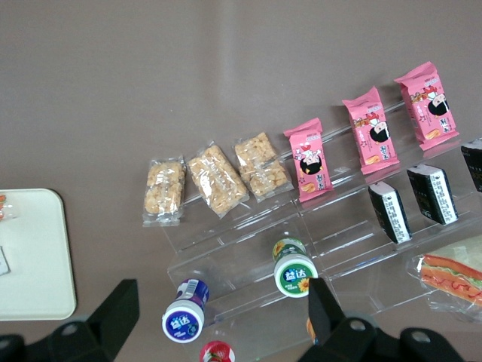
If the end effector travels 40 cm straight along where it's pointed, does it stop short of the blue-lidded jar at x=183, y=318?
no

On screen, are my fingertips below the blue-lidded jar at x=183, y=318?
No.

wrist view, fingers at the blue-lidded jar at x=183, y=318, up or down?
Down from the camera's view.

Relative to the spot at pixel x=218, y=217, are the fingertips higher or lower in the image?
The fingertips are lower in the image.

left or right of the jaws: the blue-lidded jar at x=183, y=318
Left for the blue-lidded jar at x=183, y=318.

